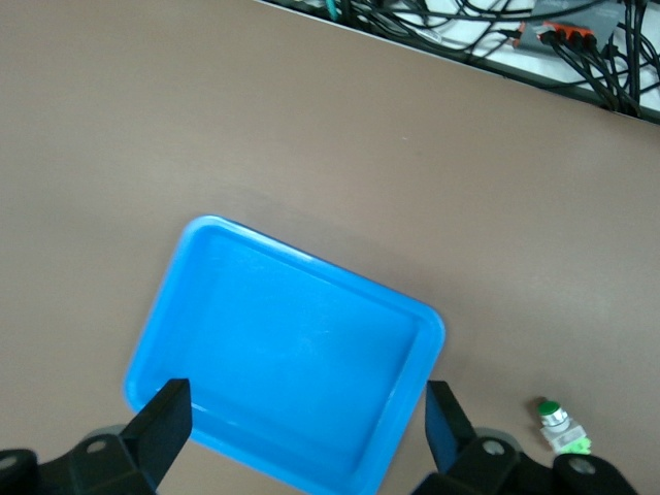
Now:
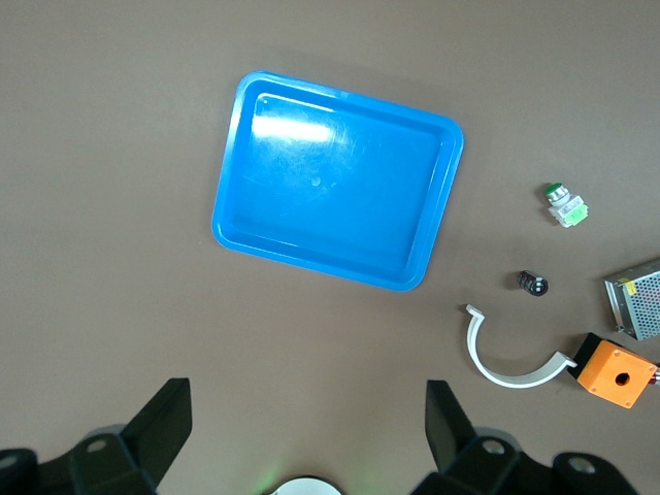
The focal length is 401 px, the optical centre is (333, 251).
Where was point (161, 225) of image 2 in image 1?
[67, 366]
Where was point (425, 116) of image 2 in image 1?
[401, 300]
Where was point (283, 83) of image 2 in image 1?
[239, 232]
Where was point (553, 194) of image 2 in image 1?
[549, 417]
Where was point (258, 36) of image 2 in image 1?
[223, 174]
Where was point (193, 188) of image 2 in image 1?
[115, 329]
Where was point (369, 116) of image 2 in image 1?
[337, 284]
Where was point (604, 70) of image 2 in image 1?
[617, 278]
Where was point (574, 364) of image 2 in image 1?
out of view
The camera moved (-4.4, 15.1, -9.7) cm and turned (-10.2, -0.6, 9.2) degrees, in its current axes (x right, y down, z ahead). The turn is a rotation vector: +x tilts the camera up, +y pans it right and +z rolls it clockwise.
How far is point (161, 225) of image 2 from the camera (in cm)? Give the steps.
Same point in image 1: (67, 366)
Lens distortion: small
With the camera's turn undone = (67, 366) rotated by (10.2, 0.6, -9.2) degrees = (99, 330)
Parallax in y = 330 − 225 = 105 px
Pixels from centre = 330 − 251 = 79 px
Depth = (focal length × move down − pixels from centre × move ahead) ÷ parallax = (401 × 15.1 − 79 × (-9.7)) ÷ 105 = (6055.1 − (-766.3)) ÷ 105 = 6821.4 ÷ 105 = 65.0 cm
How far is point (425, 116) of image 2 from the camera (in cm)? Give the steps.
Same point in image 1: (401, 300)
Lens distortion: small
With the camera's turn undone = (401, 300) rotated by (10.2, 0.6, -9.2) degrees = (406, 217)
Parallax in y = 217 − 116 = 101 px
Pixels from centre = 217 − 251 = -34 px
Depth = (focal length × move down − pixels from centre × move ahead) ÷ parallax = (401 × 15.1 − (-34) × (-9.7)) ÷ 101 = (6055.1 − 329.8) ÷ 101 = 5725.3 ÷ 101 = 56.7 cm
